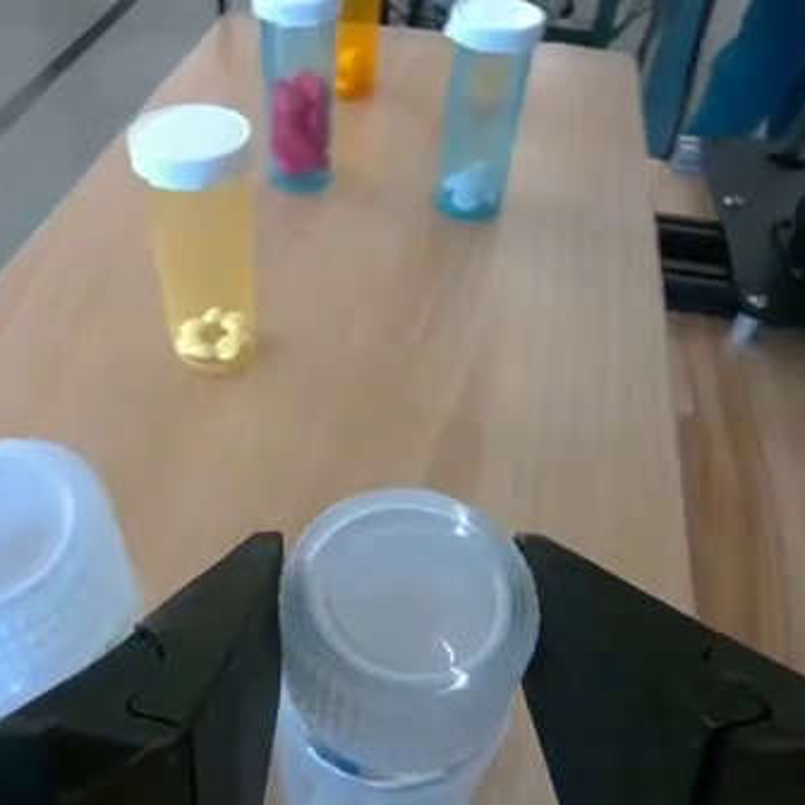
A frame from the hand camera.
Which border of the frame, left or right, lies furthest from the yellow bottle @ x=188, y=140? Right
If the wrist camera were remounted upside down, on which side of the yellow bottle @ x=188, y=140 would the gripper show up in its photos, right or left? Left
